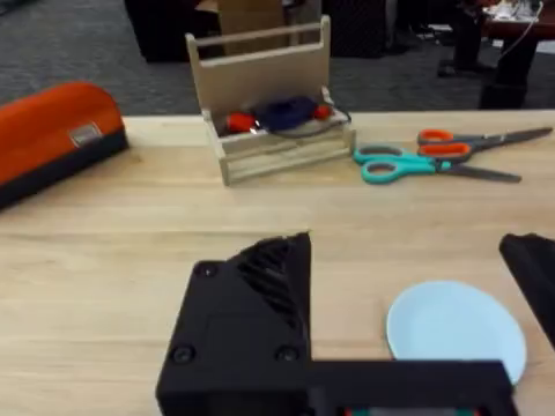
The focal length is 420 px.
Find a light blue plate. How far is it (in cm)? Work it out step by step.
Pixel: (449, 324)
Endpoints: (388, 312), (524, 340)
Size in pixels = sqrt((524 - 388)**2 + (340 - 312)**2) = 139 px
Physical size ~ 11.5 cm
Depth = focal length * physical size / size in pixels = 420 * 11.5 / 139 = 34.7 cm
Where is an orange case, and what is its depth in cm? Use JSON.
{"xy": [26, 145], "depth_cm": 51.3}
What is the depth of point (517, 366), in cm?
33.9
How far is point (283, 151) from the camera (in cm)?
58.2
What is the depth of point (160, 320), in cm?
38.9
